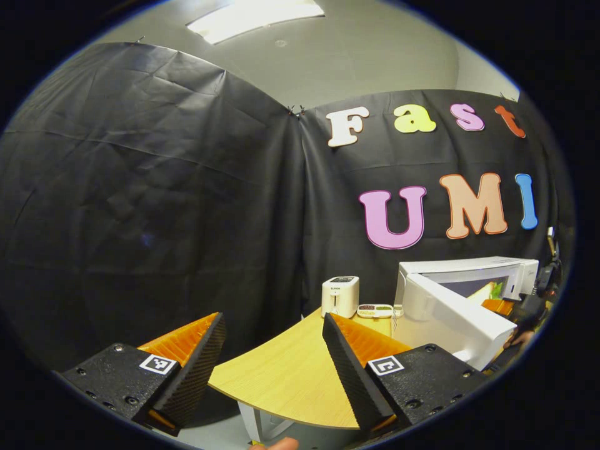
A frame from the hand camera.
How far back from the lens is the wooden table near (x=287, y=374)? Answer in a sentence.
It's about 287 millimeters away.

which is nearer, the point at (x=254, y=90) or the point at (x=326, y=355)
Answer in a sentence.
The nearer one is the point at (x=326, y=355).

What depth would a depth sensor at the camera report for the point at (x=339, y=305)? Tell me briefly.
Estimated at 659 millimeters.

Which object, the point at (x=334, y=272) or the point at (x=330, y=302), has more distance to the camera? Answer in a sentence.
I think the point at (x=334, y=272).

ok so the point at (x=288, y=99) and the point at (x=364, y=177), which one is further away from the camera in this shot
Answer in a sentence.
The point at (x=288, y=99) is further away.

